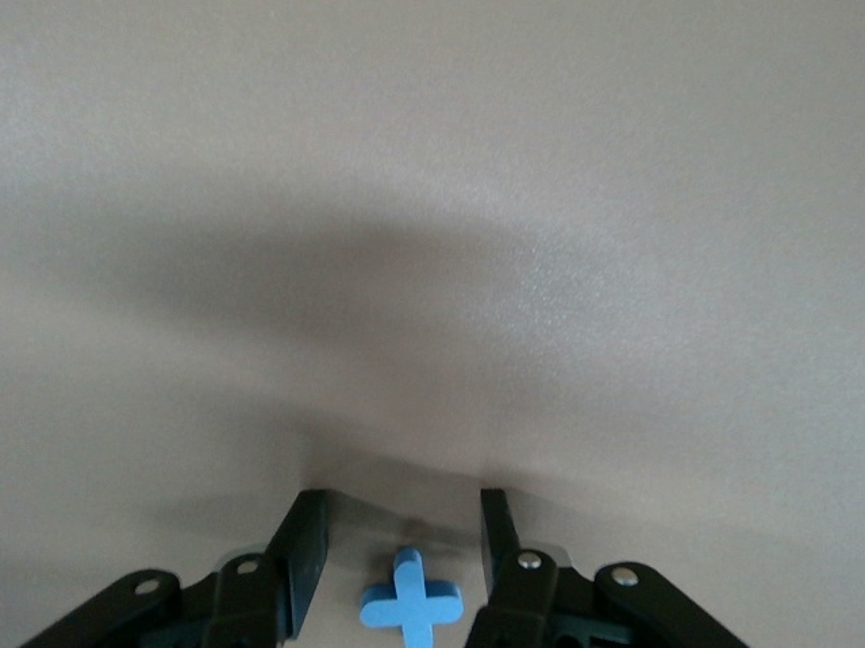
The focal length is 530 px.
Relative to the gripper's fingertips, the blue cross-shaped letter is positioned 0.4 cm to the right, 1.7 cm down and 1.8 cm back.
